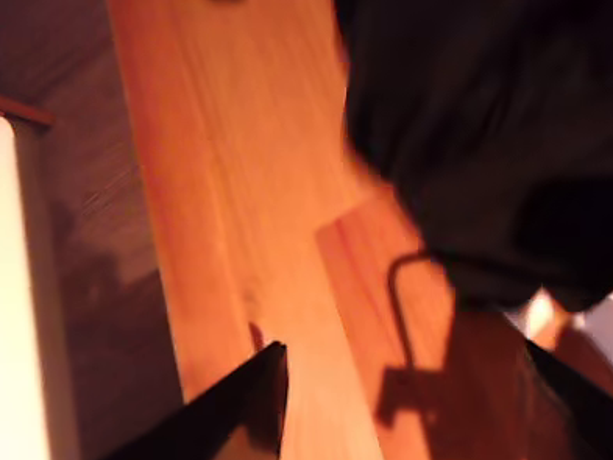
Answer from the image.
Quick one: depth of the shorts seen at 584,74 (inches)? A rough figure will do. Just the number. 10
Need the farther of the spot at 599,311 and the spot at 386,200 from the camera. spot at 386,200
How far is the spot at 214,401 from me, looking through this camera (inches)? A rough figure will do. Just the number. 4
